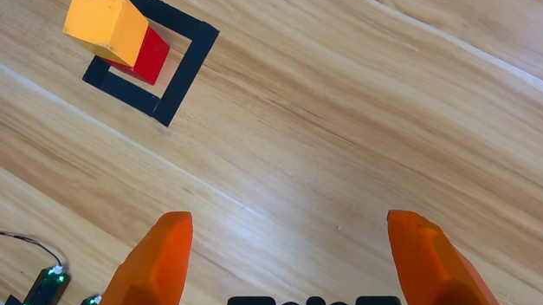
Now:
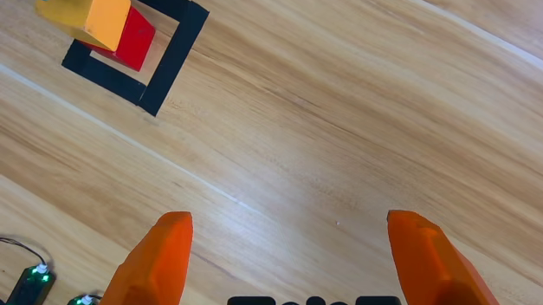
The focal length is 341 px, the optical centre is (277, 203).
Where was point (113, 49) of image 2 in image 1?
[132, 65]
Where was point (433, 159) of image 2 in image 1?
[429, 167]
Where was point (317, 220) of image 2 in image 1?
[319, 225]
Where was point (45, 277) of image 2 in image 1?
[61, 278]
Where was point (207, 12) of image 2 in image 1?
[217, 31]
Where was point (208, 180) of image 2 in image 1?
[216, 186]
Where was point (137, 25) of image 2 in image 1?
[153, 43]
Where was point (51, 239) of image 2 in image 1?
[67, 242]
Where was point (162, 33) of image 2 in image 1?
[175, 50]
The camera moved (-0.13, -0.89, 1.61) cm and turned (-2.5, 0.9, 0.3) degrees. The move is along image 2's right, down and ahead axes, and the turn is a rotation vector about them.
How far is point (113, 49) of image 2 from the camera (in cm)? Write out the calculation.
Match in image 1: (132, 65)
Lens distortion: small
Without the rotation = (132, 65) rotated by (2.5, -0.9, -0.3) degrees = (122, 47)
Shift in x = 122 − 113 = 9 px, too small to triangulate
Depth ≈ 25.4 cm
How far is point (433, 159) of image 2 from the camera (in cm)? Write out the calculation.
Match in image 1: (429, 167)
Lens distortion: small
Without the rotation = (429, 167) rotated by (2.5, -0.9, -0.3) degrees = (423, 151)
Shift in x = 423 − 433 = -10 px
Pixels from centre = 423 − 277 = 146 px
Depth = (focal length × move right − pixels from centre × move ahead) / shift = (341 × (-0.13) − 146 × 1.61) / (-10) = (-44.33 − 235.06) / (-10) = -279.39 / (-10) = 27.9 cm
